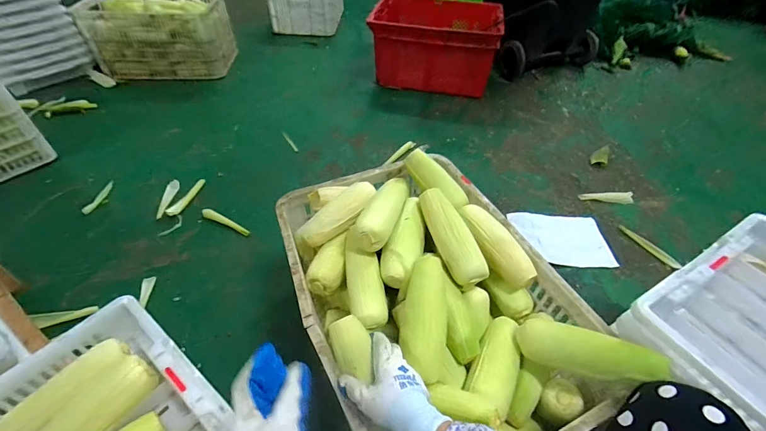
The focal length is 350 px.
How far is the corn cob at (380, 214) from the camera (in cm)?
65.7
